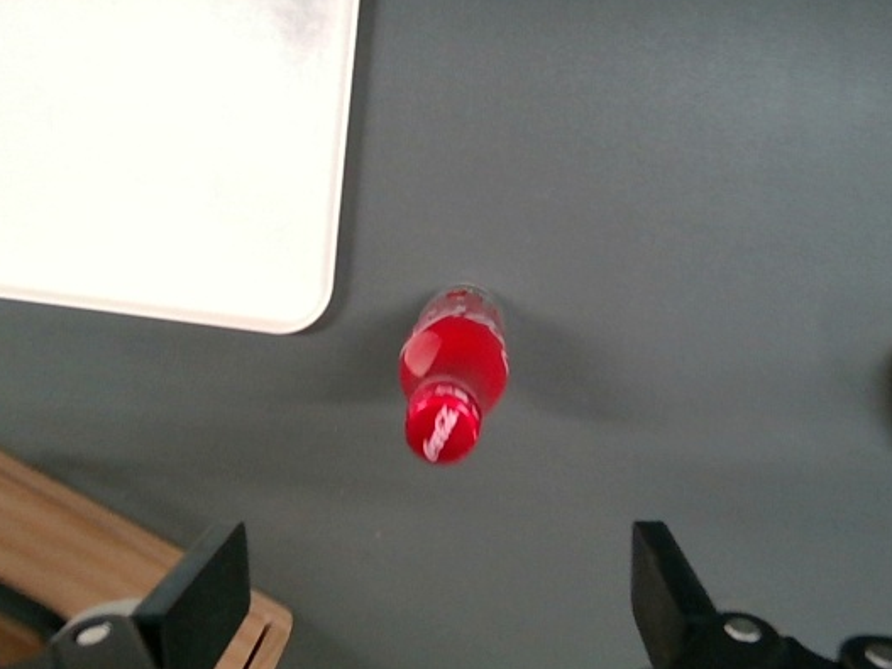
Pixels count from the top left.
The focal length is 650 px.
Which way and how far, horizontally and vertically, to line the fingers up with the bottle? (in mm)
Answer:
right: 1 mm and up: 16 mm
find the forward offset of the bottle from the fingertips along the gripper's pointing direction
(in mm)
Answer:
118 mm
